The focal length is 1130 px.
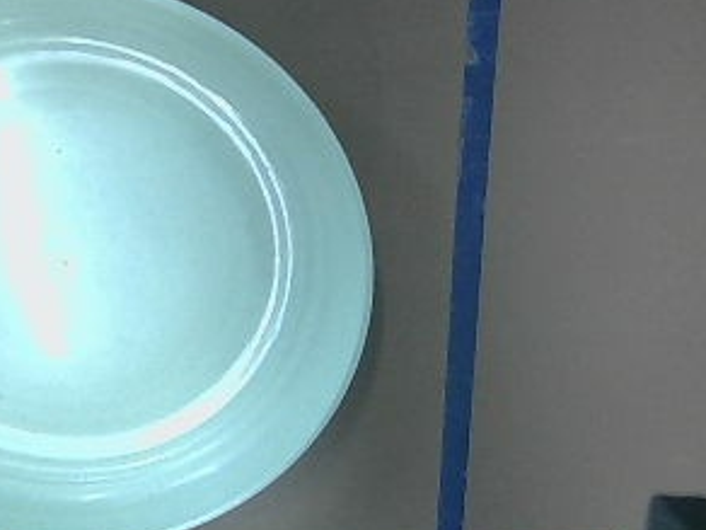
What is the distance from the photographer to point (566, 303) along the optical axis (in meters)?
0.396

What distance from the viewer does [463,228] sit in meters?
0.379

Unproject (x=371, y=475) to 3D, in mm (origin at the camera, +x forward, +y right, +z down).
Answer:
(417, 6, 77)

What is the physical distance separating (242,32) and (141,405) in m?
0.132

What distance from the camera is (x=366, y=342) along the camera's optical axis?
0.393m

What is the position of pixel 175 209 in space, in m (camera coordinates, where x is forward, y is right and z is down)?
(0.358, -0.057, -0.018)

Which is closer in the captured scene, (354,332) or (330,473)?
(354,332)

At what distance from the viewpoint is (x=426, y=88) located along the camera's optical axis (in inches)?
14.05

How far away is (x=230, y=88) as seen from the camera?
0.334 m

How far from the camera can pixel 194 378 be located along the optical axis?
383 mm

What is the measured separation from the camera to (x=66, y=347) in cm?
37.2

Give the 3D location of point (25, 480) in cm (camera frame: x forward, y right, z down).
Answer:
(38.5, -11.4, 7.5)

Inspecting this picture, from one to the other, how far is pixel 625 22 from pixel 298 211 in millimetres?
115

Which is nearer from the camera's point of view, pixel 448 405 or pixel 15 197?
pixel 15 197

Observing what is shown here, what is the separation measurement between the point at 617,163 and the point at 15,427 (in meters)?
0.219

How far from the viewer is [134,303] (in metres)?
0.370

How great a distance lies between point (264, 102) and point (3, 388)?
0.136 m

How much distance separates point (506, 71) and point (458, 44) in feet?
0.059

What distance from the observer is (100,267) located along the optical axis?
1.190 ft

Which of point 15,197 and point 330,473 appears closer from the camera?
point 15,197

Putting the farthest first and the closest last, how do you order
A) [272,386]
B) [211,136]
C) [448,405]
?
1. [448,405]
2. [272,386]
3. [211,136]

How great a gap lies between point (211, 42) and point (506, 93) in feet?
0.318

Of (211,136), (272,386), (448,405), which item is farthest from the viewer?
(448,405)
